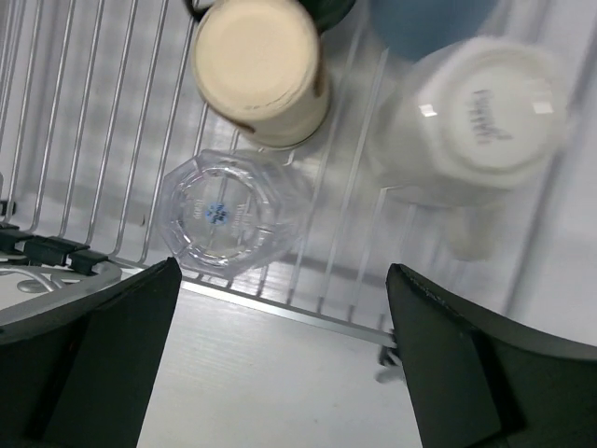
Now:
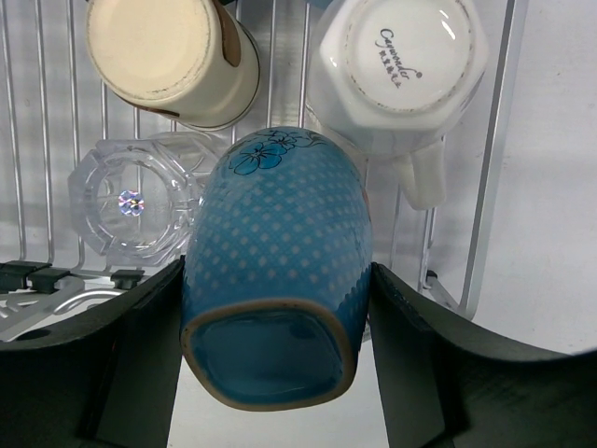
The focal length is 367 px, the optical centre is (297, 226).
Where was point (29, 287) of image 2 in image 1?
[67, 264]
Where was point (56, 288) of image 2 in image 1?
[94, 272]
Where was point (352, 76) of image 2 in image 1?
[445, 127]
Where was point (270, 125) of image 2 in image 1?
[328, 155]
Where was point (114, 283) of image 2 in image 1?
hidden
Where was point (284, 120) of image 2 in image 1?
[337, 151]
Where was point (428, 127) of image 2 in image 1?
[504, 186]
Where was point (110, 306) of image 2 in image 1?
on the gripper
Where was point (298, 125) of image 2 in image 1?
[354, 159]
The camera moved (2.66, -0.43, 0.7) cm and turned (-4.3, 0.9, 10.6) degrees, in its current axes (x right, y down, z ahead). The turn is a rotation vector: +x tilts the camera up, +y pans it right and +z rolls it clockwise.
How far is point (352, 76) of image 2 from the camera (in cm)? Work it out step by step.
Match in image 1: (445, 127)
Lens distortion: small
Corrected for the turn = (445, 127) rotated by (4.3, -0.9, -10.6) degrees = (418, 72)
Shift in x = 418 - 352 = 66 px
Pixels from centre = 418 - 297 = 121 px
Depth = (focal length · move right - pixels from centre · move ahead) / shift = (367 · 2.66 - 121 · 0.7) / 66 = (976.22 - 84.7) / 66 = 891.52 / 66 = 13.5 cm
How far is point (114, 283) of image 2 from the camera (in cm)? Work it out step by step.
Match in image 1: hidden, so can't triangulate
Depth by eye ≈ 25.2 cm
